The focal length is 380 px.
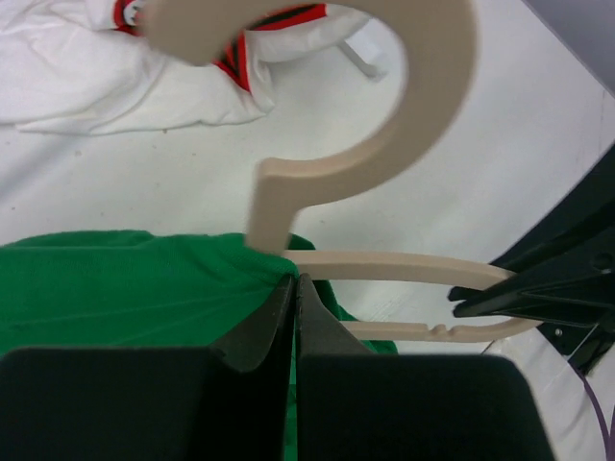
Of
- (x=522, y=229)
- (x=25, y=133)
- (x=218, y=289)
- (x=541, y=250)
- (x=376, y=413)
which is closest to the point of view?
(x=376, y=413)

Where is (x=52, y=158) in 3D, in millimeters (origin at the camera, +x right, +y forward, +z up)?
(-324, 460, 92)

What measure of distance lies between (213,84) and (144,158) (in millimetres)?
130

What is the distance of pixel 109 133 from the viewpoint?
1.540ft

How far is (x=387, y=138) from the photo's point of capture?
0.10 meters

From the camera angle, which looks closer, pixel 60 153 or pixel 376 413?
pixel 376 413

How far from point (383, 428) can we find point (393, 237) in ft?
1.55

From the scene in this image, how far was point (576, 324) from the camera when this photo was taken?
0.713ft

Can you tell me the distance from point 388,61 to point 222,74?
0.764 ft

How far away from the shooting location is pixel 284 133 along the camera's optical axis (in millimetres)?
498

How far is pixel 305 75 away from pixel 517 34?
0.33m

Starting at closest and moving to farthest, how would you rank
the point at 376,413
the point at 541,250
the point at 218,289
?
the point at 376,413
the point at 218,289
the point at 541,250

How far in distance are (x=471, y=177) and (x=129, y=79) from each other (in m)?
0.47

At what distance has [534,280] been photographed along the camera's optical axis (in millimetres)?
197

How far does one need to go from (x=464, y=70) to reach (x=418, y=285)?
1.423 feet

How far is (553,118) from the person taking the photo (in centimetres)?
54.8

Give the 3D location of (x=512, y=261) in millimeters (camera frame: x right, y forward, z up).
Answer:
(112, 208, -16)

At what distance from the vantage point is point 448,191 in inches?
20.28

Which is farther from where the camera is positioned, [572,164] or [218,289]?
[572,164]

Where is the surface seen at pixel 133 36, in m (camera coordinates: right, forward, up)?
(-0.230, 0.471, 0.250)

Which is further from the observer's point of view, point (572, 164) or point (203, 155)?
point (572, 164)

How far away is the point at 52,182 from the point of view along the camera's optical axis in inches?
17.97

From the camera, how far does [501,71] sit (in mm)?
548
